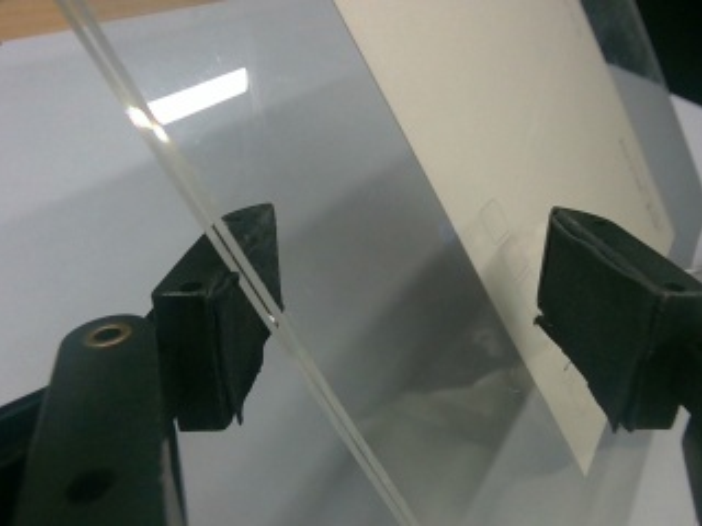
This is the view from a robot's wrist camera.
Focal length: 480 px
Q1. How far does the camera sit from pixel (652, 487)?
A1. approximately 6.2 in

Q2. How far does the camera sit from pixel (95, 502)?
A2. approximately 1.9 in

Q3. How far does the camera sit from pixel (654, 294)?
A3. approximately 2.9 in

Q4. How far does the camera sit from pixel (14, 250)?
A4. approximately 7.1 in

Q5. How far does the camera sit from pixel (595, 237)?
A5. approximately 3.6 in

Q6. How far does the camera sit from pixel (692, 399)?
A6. approximately 2.9 in

